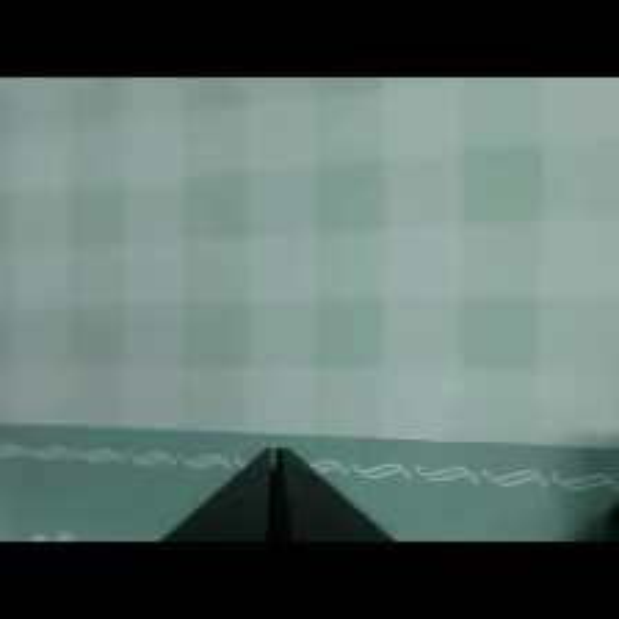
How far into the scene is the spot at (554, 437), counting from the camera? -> The camera depth at the spot at (554, 437) is 34.7 centimeters.
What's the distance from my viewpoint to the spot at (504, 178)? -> Measured from the camera, the spot at (504, 178) is 34.4 centimeters away.
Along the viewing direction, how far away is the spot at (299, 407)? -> The camera depth at the spot at (299, 407) is 38.0 centimeters.
